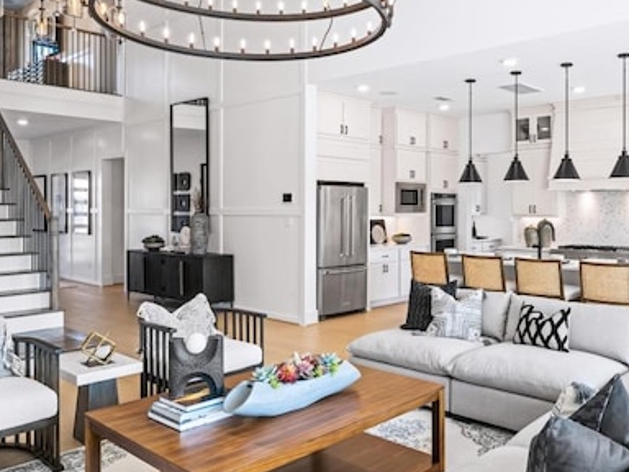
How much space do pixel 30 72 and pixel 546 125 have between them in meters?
8.69

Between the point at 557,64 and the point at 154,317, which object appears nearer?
the point at 154,317

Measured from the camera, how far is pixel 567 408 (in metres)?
2.11

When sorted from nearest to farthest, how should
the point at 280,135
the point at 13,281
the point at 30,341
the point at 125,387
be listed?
the point at 30,341 → the point at 125,387 → the point at 13,281 → the point at 280,135

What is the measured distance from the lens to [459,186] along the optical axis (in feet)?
31.7

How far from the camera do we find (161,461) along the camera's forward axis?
96.3 inches

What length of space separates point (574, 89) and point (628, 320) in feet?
14.2

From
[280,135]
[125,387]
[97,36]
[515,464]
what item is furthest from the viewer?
[97,36]

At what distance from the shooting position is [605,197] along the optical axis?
26.3 ft

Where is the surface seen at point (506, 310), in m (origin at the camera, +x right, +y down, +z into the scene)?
(1.38, 0.53, 4.38)

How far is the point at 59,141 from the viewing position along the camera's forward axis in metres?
13.0

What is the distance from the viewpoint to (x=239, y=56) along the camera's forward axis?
144 inches

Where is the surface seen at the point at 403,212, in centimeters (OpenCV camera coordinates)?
(131, -35, 900)

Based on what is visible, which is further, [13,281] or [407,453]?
[13,281]

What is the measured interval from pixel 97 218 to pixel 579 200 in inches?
330

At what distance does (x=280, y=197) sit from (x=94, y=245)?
221 inches

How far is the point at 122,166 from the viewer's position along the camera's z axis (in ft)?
38.5

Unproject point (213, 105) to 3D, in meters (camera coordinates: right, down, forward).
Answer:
(-1.36, -1.80, 8.72)

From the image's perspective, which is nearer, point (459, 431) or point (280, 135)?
point (459, 431)

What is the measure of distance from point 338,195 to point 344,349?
90.4 inches

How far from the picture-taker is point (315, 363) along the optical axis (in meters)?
3.07

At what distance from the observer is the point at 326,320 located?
7.72 m

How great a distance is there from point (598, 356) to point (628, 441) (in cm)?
224
